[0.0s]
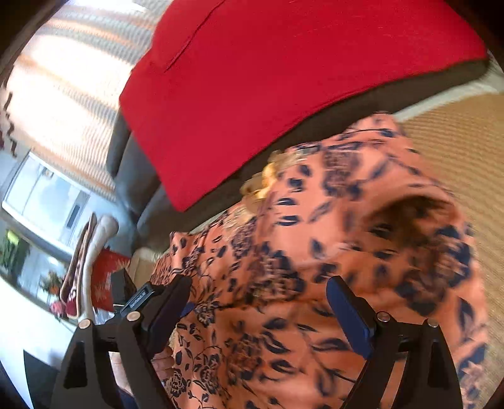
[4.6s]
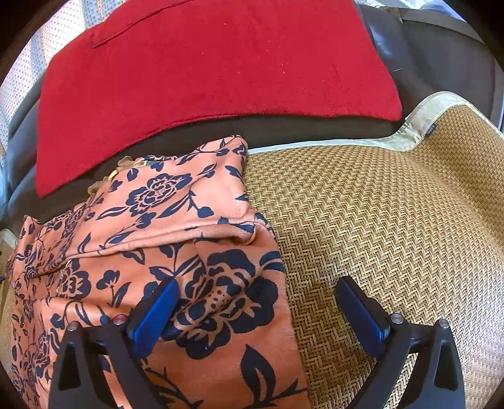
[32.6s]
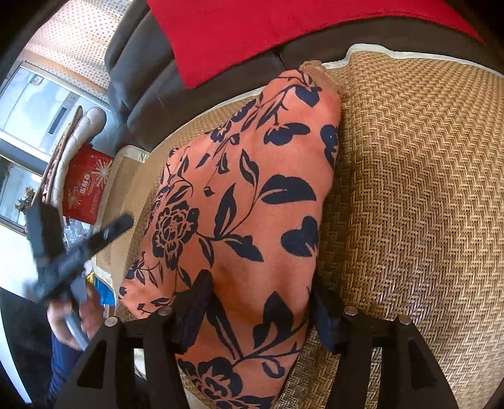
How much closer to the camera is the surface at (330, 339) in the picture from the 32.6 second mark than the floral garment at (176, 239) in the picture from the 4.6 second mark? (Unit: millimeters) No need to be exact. 76mm
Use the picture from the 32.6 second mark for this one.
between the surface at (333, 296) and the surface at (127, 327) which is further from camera the surface at (333, 296)
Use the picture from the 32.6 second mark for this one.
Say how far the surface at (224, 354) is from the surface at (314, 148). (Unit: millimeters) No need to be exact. 122mm
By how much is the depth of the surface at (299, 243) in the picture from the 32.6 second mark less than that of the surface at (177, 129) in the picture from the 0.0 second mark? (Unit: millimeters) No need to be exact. 346mm
